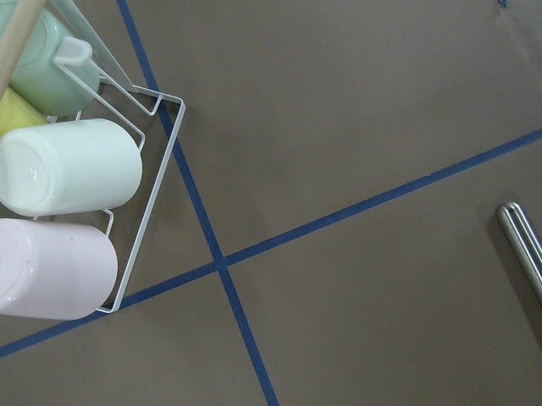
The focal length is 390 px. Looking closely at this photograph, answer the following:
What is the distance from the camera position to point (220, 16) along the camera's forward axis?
17.51 inches

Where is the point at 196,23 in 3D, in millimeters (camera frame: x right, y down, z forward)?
(-85, -205, 443)

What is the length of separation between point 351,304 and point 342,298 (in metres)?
0.010

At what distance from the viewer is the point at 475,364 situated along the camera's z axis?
0.383 meters

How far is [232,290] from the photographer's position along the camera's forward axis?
1.301 feet

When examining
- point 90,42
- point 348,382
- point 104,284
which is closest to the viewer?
point 104,284

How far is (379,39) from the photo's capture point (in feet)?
1.444

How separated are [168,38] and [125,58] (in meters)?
0.052

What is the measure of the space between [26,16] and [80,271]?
0.172m

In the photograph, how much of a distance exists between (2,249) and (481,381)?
0.420 m

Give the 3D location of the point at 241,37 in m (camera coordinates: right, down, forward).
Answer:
(-0.033, -0.188, 0.440)

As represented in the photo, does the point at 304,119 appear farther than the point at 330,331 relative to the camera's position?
Yes

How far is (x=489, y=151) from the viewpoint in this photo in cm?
41.8

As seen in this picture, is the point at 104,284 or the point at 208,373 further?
the point at 208,373

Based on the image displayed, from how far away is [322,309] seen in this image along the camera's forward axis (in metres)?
0.393

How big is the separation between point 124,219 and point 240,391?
20.7cm

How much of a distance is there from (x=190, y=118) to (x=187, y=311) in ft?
0.664

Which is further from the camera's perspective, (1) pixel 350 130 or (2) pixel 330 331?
(1) pixel 350 130

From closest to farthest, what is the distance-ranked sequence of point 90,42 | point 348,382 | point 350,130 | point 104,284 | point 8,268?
point 8,268 < point 104,284 < point 90,42 < point 348,382 < point 350,130

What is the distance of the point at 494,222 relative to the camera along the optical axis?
1.331 ft

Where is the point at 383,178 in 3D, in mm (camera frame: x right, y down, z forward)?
(117, -29, 414)

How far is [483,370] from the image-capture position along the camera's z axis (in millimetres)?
382

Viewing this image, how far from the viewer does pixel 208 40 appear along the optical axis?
44.0cm
